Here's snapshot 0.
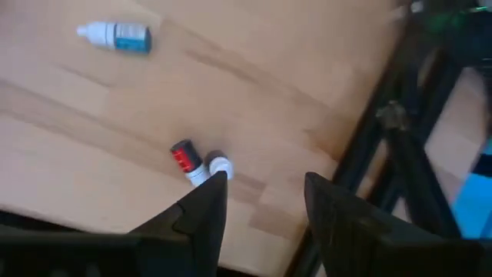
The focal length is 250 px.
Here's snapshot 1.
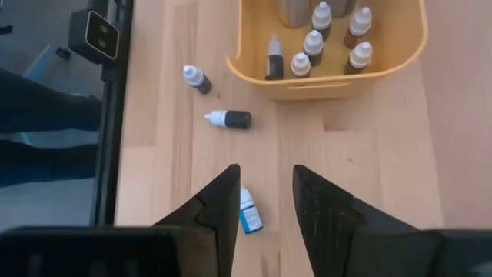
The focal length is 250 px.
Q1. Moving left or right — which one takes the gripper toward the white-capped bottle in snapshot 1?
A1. Right.

